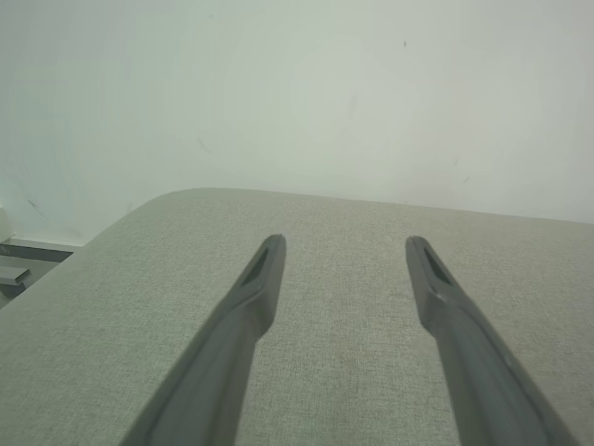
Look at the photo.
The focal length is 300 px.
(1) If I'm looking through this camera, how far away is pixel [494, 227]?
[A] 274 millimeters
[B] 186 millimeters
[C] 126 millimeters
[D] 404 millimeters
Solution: D
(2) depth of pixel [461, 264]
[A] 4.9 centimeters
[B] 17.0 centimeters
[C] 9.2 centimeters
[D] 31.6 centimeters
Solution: D
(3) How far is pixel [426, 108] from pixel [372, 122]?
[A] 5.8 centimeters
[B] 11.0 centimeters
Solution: B
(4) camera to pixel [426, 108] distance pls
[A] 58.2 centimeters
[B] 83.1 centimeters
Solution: A
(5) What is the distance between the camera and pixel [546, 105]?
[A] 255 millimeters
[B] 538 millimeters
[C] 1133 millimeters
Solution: B
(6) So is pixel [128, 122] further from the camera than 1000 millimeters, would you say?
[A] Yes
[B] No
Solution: B
